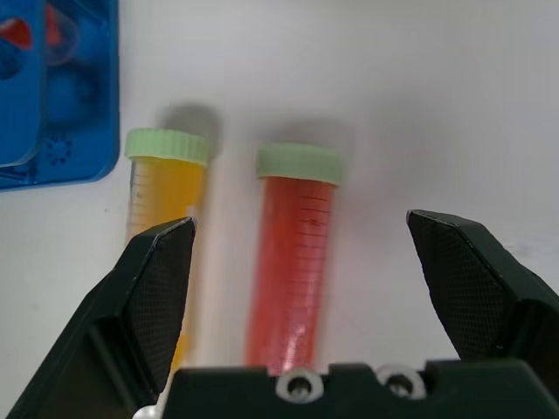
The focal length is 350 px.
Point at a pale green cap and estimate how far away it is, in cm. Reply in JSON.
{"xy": [292, 161], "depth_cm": 12.7}
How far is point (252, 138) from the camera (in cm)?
15.8
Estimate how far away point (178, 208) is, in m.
0.146
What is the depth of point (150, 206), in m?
0.145
